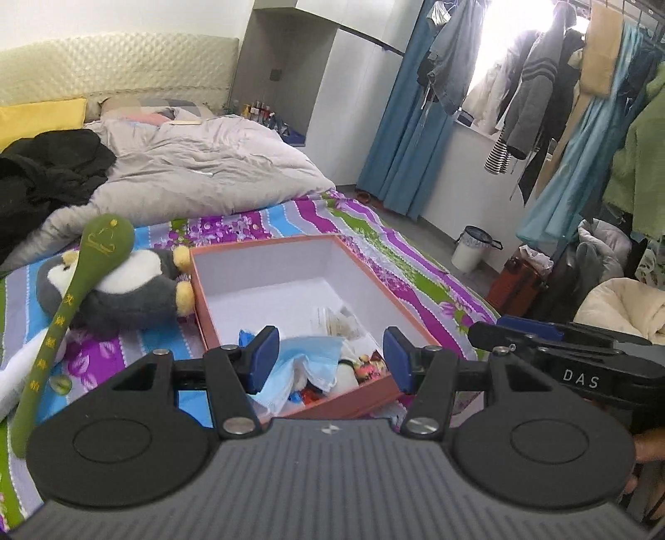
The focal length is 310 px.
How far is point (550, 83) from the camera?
755 mm

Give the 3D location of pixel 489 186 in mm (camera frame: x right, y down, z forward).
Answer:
(1180, -563, 2080)

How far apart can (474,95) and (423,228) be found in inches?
51.18

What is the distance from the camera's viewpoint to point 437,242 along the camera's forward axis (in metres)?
2.40

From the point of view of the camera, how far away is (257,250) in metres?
0.59

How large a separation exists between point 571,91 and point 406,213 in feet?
5.74

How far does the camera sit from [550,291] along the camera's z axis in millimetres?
1365

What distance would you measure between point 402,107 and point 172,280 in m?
2.34

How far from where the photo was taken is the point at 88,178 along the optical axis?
0.61m

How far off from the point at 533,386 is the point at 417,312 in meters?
0.61

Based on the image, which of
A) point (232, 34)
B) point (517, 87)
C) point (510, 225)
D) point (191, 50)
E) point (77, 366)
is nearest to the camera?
point (77, 366)

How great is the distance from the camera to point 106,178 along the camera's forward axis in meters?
0.68

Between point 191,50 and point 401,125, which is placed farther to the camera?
point 401,125

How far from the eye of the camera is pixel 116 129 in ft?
2.75

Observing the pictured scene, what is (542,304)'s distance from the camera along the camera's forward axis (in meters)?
1.40

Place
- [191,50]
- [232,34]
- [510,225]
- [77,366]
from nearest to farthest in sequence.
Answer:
[77,366] → [191,50] → [232,34] → [510,225]

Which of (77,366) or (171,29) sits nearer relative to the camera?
(77,366)

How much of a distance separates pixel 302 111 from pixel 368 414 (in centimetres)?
200.0

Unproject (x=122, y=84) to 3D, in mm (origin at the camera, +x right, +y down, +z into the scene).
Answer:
(-1223, -1031, 1284)

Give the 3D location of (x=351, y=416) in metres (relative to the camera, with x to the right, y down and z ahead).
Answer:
(0.028, 0.229, 0.419)

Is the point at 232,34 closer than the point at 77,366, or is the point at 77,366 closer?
the point at 77,366

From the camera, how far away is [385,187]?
2.55 m

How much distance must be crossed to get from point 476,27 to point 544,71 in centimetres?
61.0
